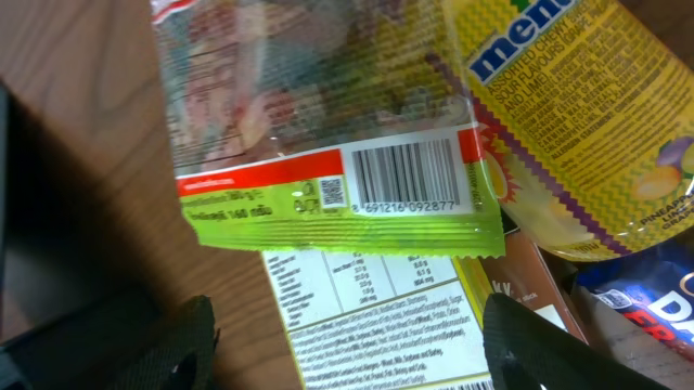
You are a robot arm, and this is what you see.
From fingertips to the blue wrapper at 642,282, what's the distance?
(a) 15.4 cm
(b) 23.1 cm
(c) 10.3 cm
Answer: c
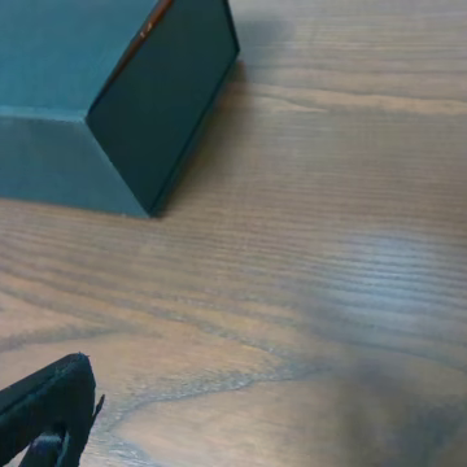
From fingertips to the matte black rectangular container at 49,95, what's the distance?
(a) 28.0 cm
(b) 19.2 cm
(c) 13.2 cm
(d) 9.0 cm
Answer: b
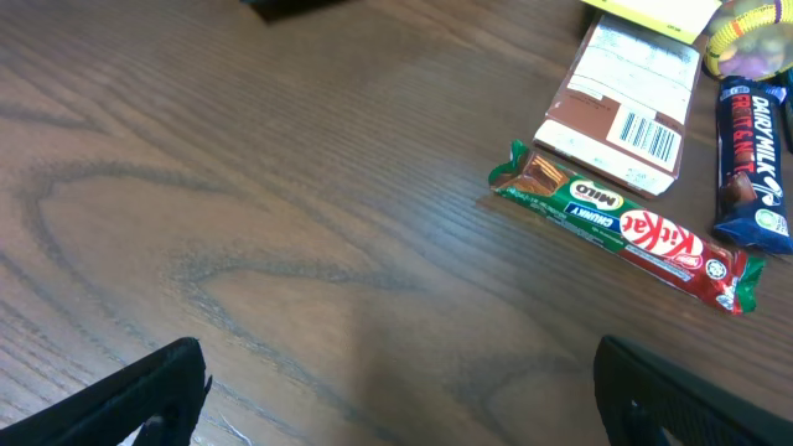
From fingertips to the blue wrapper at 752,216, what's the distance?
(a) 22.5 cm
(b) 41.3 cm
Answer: a
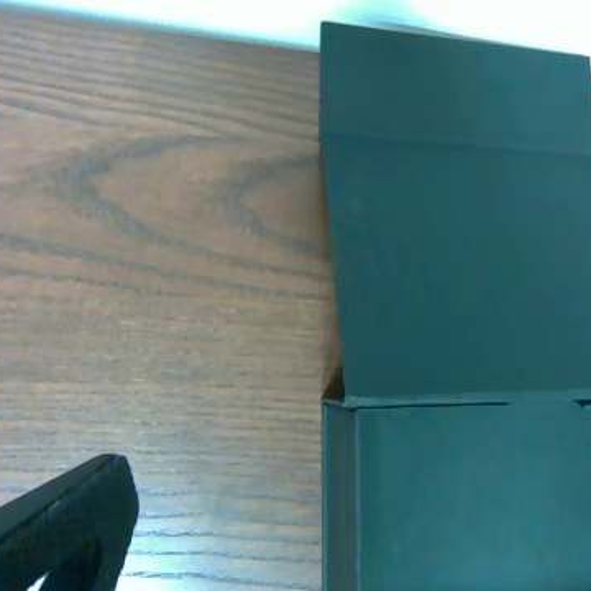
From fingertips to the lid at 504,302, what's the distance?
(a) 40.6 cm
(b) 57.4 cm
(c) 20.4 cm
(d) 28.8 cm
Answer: c
